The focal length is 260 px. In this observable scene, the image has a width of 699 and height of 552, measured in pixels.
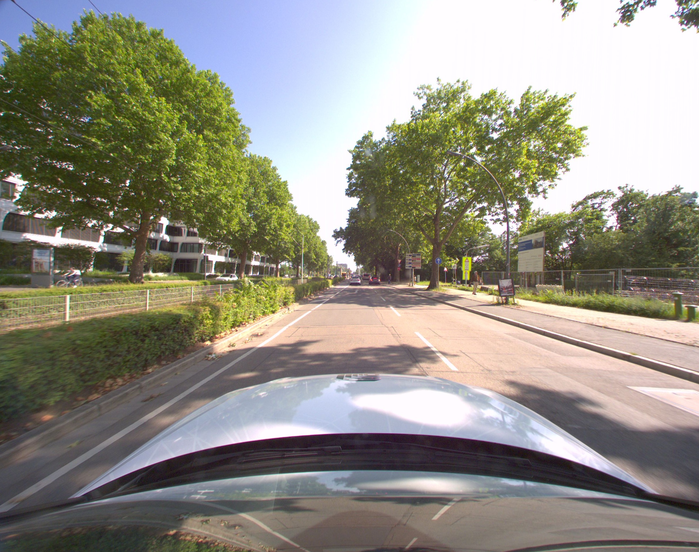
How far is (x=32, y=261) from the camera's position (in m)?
22.6

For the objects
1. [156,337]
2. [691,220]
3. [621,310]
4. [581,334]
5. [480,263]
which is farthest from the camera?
[480,263]

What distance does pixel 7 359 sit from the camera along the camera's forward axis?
96.5 inches

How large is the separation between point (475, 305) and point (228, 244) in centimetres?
4167

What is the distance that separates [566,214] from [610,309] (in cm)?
2534

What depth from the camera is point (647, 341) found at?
636 centimetres

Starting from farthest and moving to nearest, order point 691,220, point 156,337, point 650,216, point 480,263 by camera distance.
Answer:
point 480,263
point 650,216
point 691,220
point 156,337

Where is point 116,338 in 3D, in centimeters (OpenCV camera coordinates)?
(-328, 87, 360)

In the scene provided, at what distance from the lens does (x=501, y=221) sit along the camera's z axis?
17451 mm

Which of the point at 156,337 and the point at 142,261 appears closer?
the point at 156,337

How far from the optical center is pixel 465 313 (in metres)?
13.0

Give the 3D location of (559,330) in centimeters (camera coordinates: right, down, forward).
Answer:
(608, 163, 775)

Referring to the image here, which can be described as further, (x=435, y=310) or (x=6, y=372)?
(x=435, y=310)

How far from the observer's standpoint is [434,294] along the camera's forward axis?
22829 mm

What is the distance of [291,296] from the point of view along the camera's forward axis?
41.7 feet

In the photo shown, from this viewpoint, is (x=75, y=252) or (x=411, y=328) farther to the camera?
(x=75, y=252)

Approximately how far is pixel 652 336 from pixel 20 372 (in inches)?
464

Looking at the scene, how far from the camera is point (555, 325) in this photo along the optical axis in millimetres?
8479

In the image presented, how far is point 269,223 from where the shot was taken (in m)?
46.1

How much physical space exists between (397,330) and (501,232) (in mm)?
69193

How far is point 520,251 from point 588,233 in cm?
676

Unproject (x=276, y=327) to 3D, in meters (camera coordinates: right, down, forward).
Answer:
(-2.48, 1.68, 8.35)

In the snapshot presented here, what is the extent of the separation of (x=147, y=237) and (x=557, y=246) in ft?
147
